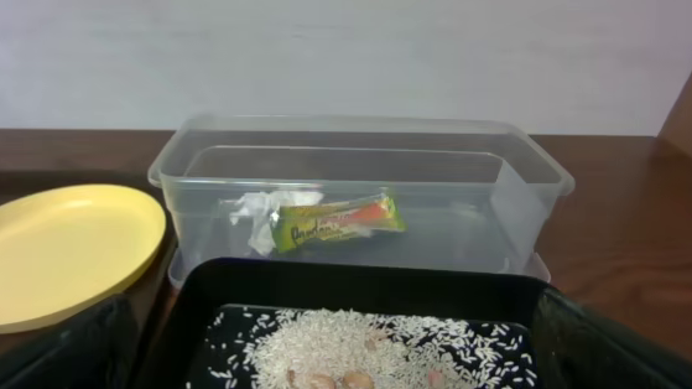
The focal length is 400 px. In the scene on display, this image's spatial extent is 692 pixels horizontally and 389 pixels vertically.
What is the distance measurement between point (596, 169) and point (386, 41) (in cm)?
33.0

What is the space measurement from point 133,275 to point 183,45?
1.142 feet

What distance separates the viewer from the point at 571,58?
0.578 m

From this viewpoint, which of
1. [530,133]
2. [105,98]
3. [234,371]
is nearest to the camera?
[234,371]

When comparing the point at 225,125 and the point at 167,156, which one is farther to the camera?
the point at 225,125

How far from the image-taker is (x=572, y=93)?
1.998ft

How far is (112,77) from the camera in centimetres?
55.0

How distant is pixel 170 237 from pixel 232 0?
322mm

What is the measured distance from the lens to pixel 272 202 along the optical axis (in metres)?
0.297

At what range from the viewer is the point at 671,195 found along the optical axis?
0.503m

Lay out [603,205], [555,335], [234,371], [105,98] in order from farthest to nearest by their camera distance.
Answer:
1. [105,98]
2. [603,205]
3. [234,371]
4. [555,335]

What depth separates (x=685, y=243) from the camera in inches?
16.54

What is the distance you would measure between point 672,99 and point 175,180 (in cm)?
72.0

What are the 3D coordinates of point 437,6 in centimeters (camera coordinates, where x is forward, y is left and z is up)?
(52.7, -12.0, 24.7)

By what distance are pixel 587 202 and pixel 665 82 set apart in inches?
11.45

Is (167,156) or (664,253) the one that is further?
(664,253)

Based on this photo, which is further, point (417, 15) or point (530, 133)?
point (530, 133)

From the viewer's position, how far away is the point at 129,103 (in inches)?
22.54

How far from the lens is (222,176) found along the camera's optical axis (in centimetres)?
39.2

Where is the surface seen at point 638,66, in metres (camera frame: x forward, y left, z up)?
(0.591, -0.421, 0.185)

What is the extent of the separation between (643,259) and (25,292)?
21.46 inches

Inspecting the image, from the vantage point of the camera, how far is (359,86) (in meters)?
0.581

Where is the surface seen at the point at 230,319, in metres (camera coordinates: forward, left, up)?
(0.305, 0.088, -0.095)
